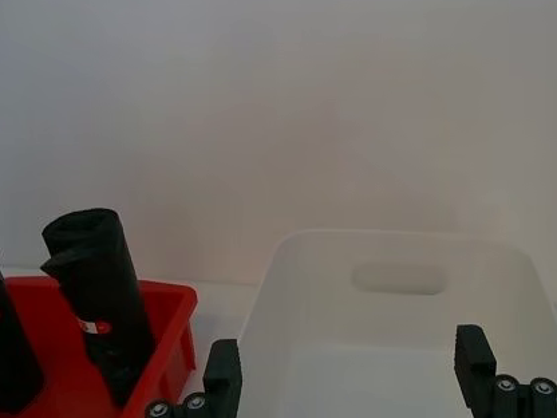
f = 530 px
measured depth of the spot at (87,417) = 42.6 cm
the spot at (346,56) depth value = 41.0 cm
camera depth of the spot at (471,86) = 39.8 cm
the spot at (399,395) distance from lens = 40.9 cm
